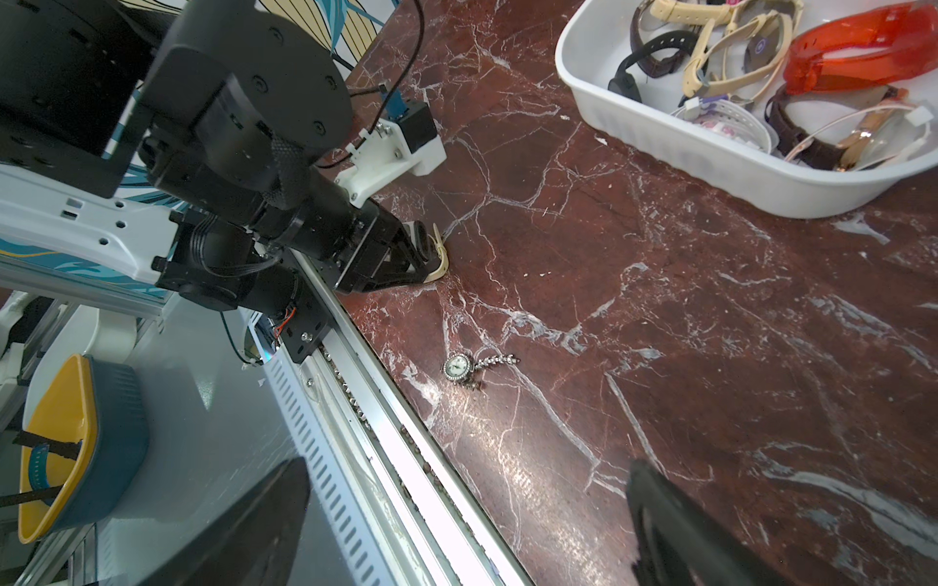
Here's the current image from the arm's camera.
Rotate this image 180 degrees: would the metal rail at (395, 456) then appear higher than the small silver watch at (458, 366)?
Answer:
yes
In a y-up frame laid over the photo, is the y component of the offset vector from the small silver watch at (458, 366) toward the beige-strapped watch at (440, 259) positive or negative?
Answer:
positive
